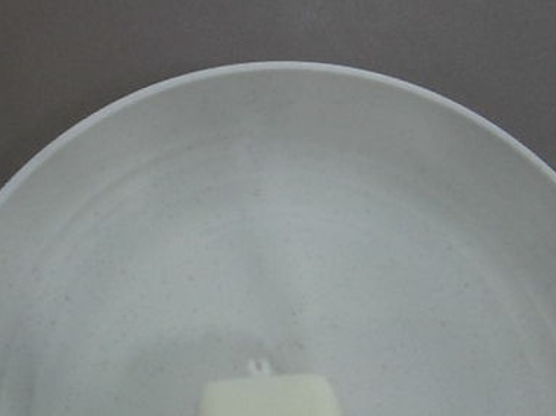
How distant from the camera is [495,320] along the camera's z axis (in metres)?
0.209

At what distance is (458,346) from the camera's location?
207mm

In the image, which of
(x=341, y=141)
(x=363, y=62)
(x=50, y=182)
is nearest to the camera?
(x=50, y=182)

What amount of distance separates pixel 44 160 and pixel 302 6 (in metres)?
0.106

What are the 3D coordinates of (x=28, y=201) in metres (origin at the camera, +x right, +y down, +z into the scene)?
(-0.068, -0.002, 0.181)

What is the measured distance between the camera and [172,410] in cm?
19.1

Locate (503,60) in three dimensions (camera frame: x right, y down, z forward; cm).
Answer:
(7.8, -5.1, 24.1)

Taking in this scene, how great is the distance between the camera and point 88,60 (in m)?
0.217

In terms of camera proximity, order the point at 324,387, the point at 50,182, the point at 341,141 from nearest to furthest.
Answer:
the point at 324,387 → the point at 50,182 → the point at 341,141

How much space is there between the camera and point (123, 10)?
0.733 ft

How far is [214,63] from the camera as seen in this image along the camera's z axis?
22.4 centimetres

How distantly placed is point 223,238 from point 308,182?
3.1cm

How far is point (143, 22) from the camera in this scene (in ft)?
0.733

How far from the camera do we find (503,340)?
20.7 cm

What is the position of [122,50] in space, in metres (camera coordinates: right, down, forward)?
(-0.051, -0.052, 0.220)

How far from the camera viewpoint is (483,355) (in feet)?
0.678

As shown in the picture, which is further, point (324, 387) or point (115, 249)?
point (115, 249)

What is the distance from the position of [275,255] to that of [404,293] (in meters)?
0.040

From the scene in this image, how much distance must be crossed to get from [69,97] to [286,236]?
0.082 meters

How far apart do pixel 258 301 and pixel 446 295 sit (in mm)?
57

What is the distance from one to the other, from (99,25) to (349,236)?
0.352 ft

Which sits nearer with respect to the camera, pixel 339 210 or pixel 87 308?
pixel 87 308

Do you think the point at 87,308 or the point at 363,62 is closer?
the point at 87,308
